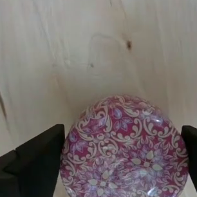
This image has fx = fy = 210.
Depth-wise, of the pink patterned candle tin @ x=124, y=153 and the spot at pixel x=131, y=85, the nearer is the pink patterned candle tin @ x=124, y=153.
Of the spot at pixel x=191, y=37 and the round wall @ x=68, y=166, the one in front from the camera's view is the round wall @ x=68, y=166.
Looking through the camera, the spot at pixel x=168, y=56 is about 125 mm away.
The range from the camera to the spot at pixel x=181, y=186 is 94 mm.
